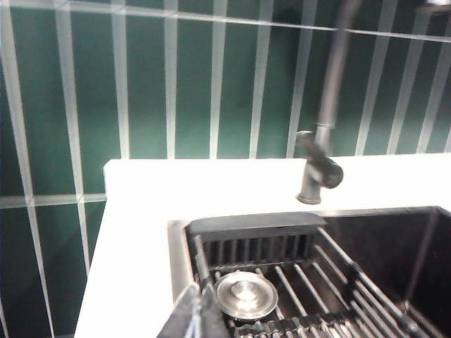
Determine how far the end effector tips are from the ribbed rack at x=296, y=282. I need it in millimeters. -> My estimate: 421 millimeters.
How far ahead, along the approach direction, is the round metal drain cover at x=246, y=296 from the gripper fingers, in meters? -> Around 0.216 meters forward.
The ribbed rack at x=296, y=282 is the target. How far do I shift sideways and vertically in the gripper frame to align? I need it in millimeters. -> The gripper should go 104 millimeters right and 301 millimeters down.
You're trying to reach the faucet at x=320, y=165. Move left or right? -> I'd say right.
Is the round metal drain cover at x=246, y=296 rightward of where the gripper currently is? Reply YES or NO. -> YES
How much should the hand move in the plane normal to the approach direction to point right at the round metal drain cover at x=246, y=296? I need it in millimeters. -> It's 26 millimeters right and 262 millimeters down.
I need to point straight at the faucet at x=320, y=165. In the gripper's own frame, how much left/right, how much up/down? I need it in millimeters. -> The sideways and vertical offset from the gripper's axis to the faucet at x=320, y=165 is 142 millimeters right and 152 millimeters down.
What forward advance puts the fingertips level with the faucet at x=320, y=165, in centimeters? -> Around 36.6 centimeters forward.
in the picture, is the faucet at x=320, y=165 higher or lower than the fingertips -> In the picture, the faucet at x=320, y=165 appears higher than the fingertips.
